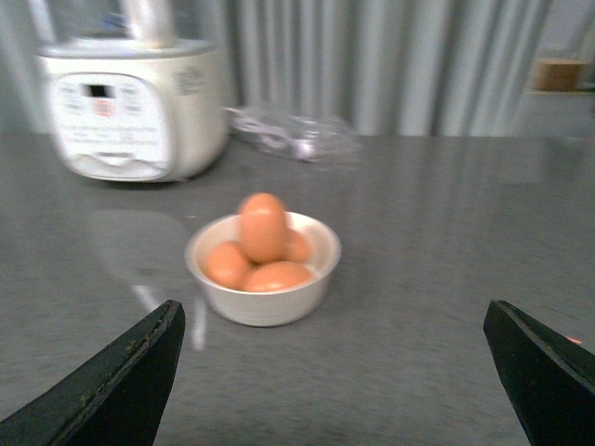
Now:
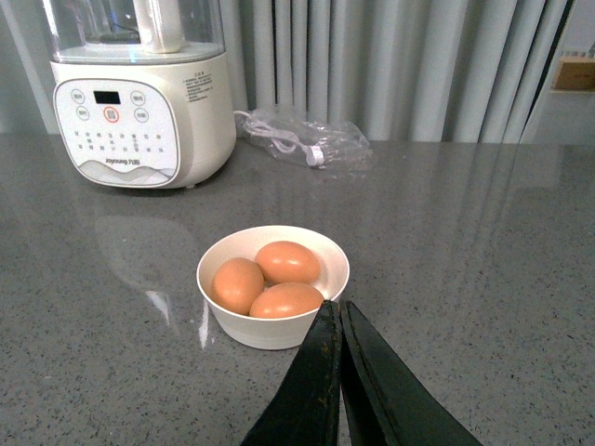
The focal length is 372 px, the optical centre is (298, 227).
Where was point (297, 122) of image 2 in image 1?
[287, 117]
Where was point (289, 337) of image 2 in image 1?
[281, 313]
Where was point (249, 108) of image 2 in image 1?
[240, 105]
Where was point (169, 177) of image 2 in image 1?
[162, 170]
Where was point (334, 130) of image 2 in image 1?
[322, 124]
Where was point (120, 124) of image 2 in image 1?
[112, 118]
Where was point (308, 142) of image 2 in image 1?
[297, 137]
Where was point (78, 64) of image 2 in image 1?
[70, 58]
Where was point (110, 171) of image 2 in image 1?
[101, 165]
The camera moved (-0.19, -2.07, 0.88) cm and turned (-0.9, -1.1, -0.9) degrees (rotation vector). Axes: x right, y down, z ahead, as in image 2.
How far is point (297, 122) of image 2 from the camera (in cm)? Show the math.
Same point in image 1: (287, 117)
Lens distortion: small
Corrected for the turn = (287, 117) rotated by (0.9, 1.1, 0.9) degrees = (296, 111)
Parallax in y = 111 − 122 = -11 px
Pixels from centre = 111 − 227 = -116 px
Depth = (focal length × move down − pixels from centre × move ahead) / parallax = (372 × (-2.07) − (-116) × 0.88) / (-11) = (-770.04 − (-102.08)) / (-11) = -667.96 / (-11) = 60.7 cm
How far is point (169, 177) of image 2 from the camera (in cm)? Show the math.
Same point in image 1: (162, 170)
Lens distortion: small
Corrected for the turn = (162, 170) rotated by (0.9, 1.1, 0.9) degrees = (171, 162)
Parallax in y = 162 − 177 = -15 px
Pixels from centre = 162 − 227 = -65 px
Depth = (focal length × move down − pixels from centre × move ahead) / parallax = (372 × (-2.07) − (-65) × 0.88) / (-15) = (-770.04 − (-57.2)) / (-15) = -712.84 / (-15) = 47.5 cm
